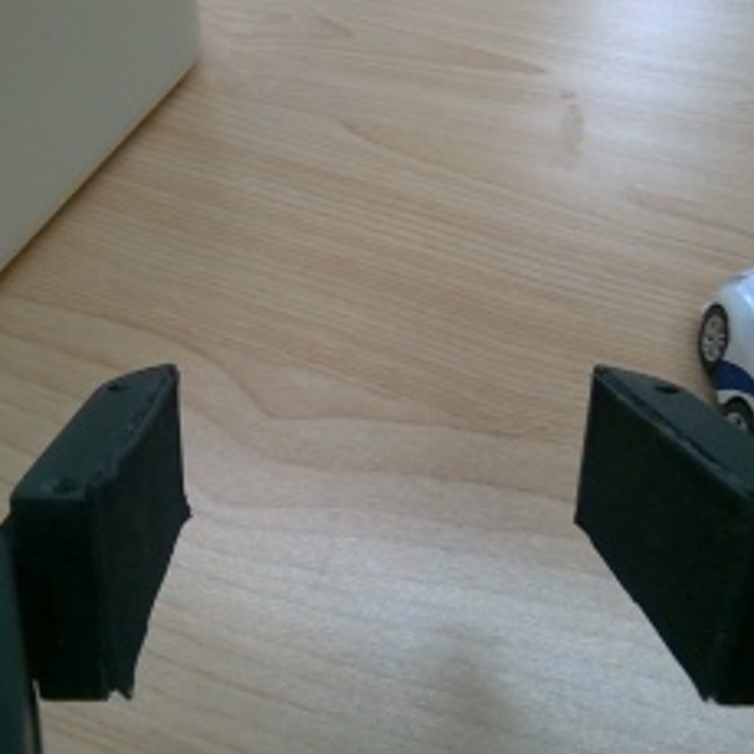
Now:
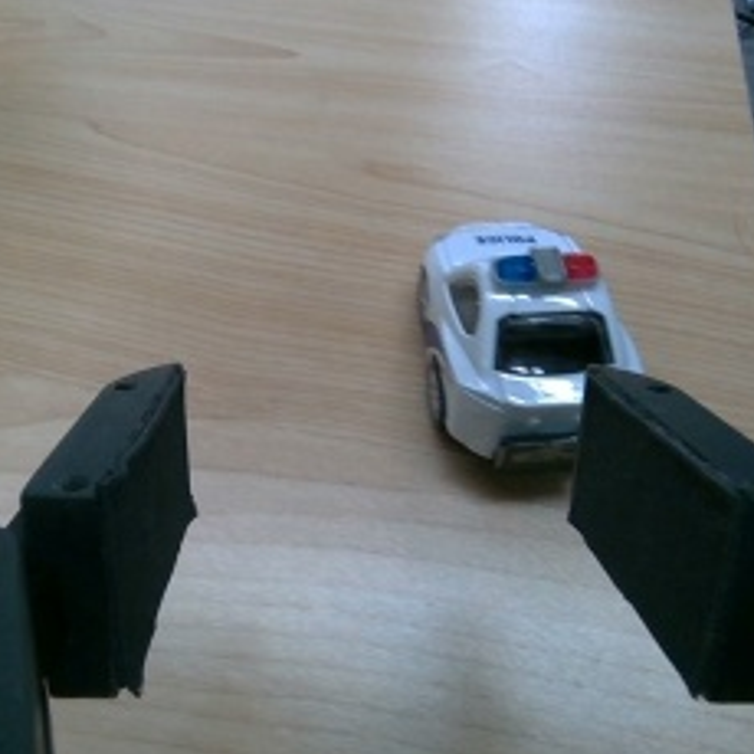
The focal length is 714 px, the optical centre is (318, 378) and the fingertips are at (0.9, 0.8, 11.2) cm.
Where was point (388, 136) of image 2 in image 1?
[648, 164]
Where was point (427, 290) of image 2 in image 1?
[729, 330]
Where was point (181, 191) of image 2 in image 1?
[443, 201]
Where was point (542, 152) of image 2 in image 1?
out of view
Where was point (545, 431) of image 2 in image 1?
out of view
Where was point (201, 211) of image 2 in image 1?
[465, 223]
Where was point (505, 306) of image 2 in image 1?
out of view
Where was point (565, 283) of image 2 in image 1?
out of view
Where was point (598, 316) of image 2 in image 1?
out of view
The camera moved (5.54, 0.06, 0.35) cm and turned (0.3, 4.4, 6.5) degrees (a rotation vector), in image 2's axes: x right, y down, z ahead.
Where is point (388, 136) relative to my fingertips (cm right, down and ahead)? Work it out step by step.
Match in image 1: (648, 164)
Lens distortion: small
Corrected for the turn = (648, 164) rotated by (-0.3, -4.4, -6.5) degrees = (558, 143)
Parallax in x = 558 − 388 = 170 px
Pixels from centre = 558 − 318 = 240 px
Depth = (focal length × move right − pixels from centre × move ahead) / parallax = (714 × 5.54 − 240 × 0.35) / 170 = (3955.56 − 84) / 170 = 3871.56 / 170 = 22.8 cm
Right of the camera = (x − centre x) × depth / focal length = (388 − 318) × 22.8 / 714 = 2.2 cm
Down from the camera = (y − centre y) × depth / focal length = (136 − 378) × 22.8 / 714 = -7.7 cm
Offset = (right, down, depth) − fingertips = (2.2, -7.7, 22.8) − (0.9, 0.8, 11.2) = (1.3, -8.5, 11.6) cm
Would closing now pinch that exact spot? no
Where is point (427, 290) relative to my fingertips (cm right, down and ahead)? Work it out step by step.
Match in image 1: (729, 330)
Lens distortion: small
Corrected for the turn = (729, 330) rotated by (-0.3, -4.4, -6.5) degrees = (651, 294)
Parallax in x = 651 − 427 = 224 px
Pixels from centre = 651 − 318 = 333 px
Depth = (focal length × move right − pixels from centre × move ahead) / parallax = (714 × 5.54 − 333 × 0.35) / 224 = (3955.56 − 116.55) / 224 = 3839.01 / 224 = 17.1 cm
Right of the camera = (x − centre x) × depth / focal length = (427 − 318) × 17.1 / 714 = 2.6 cm
Down from the camera = (y − centre y) × depth / focal length = (290 − 378) × 17.1 / 714 = -2.1 cm
Offset = (right, down, depth) − fingertips = (2.6, -2.1, 17.1) − (0.9, 0.8, 11.2) = (1.7, -2.9, 5.9) cm
Would closing now pinch that exact spot? no
